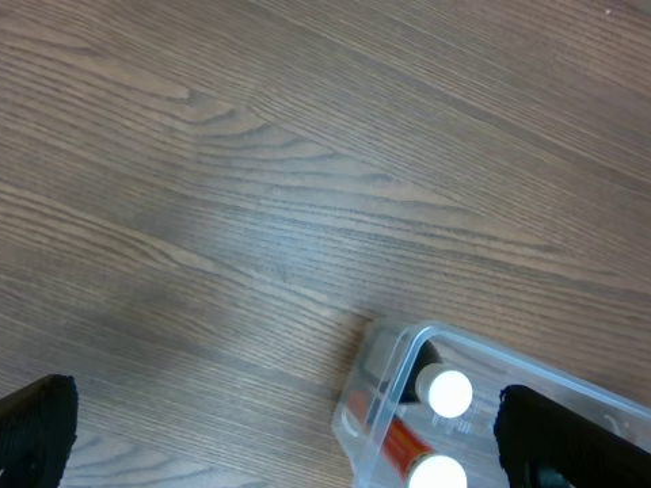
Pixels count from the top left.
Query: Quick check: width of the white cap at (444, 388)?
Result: 3.5 cm
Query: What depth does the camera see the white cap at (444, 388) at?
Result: 27.3 cm
